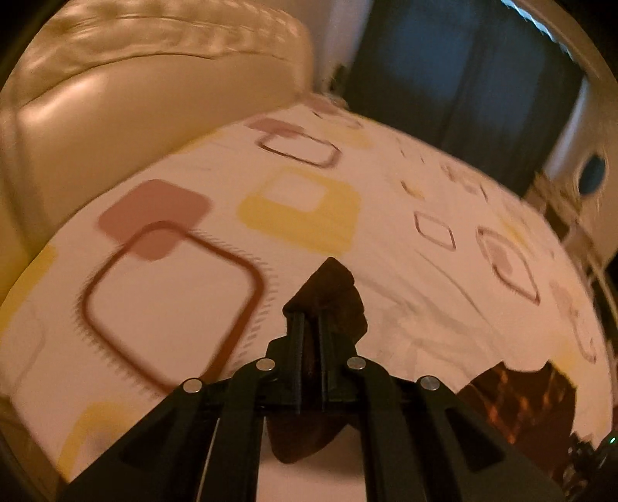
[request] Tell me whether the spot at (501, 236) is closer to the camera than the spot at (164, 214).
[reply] No
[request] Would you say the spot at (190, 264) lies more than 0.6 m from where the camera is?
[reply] No
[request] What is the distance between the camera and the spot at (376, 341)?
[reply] That's 0.261 m.
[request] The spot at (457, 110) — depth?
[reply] Roughly 1.818 m.
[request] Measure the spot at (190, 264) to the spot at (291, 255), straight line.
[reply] 0.138 m
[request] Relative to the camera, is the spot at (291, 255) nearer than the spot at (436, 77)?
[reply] Yes
